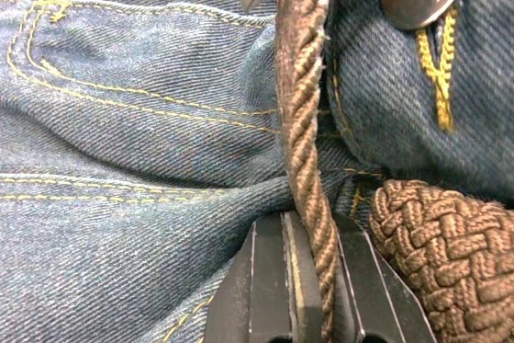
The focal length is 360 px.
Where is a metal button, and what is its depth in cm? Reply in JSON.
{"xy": [411, 6], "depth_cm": 6.4}
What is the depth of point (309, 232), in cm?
6.8
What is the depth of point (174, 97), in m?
0.101
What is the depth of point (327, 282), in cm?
6.4
